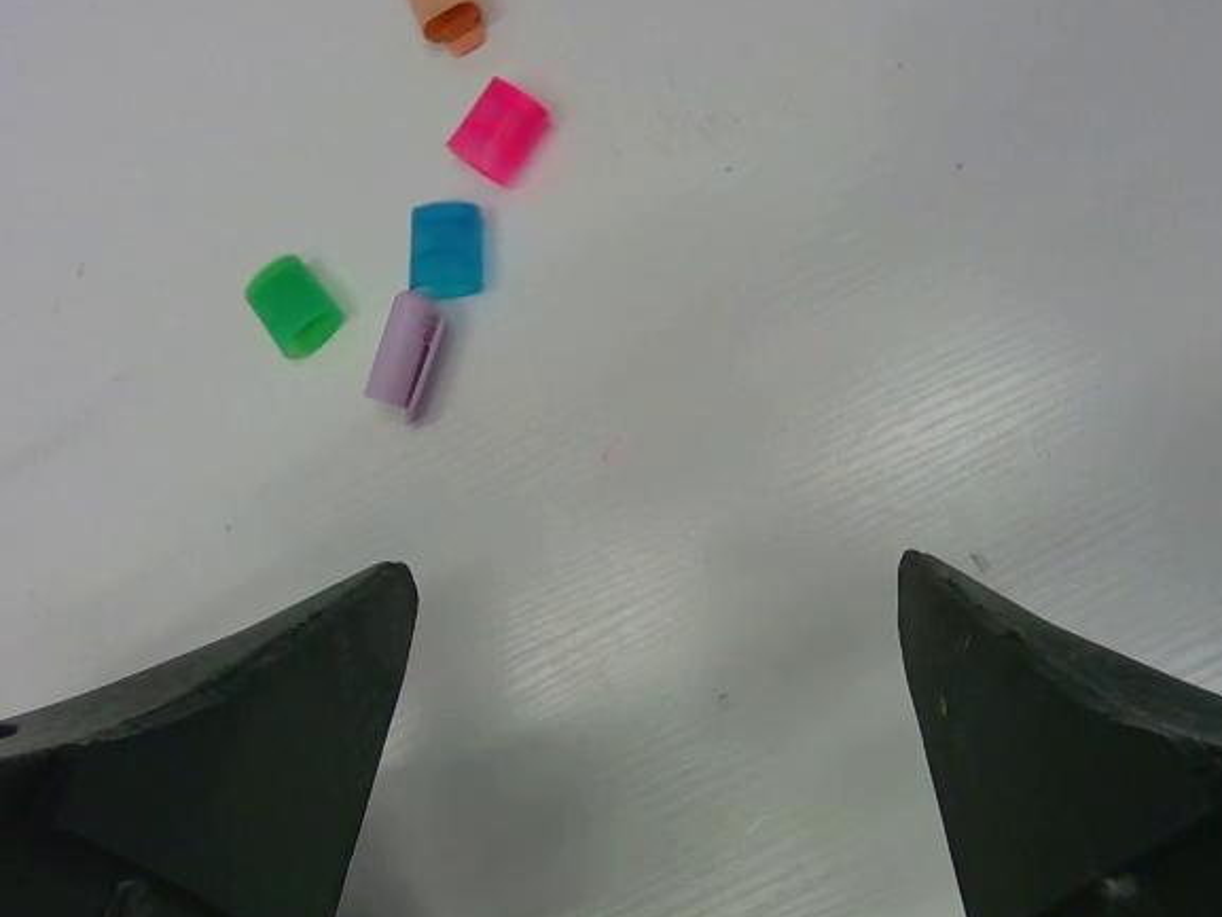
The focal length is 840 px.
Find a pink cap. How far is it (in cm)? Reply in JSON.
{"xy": [505, 121], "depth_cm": 29.2}
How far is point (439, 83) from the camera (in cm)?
31.2
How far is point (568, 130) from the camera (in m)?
0.300
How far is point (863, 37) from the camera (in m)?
0.281
